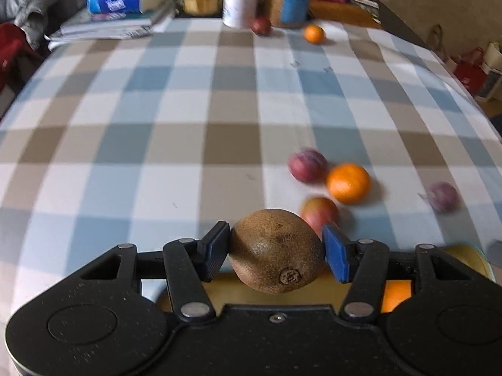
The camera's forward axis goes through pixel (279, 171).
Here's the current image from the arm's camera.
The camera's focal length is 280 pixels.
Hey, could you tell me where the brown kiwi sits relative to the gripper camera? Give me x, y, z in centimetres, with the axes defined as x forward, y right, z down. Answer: 13.0, -0.2, 4.3
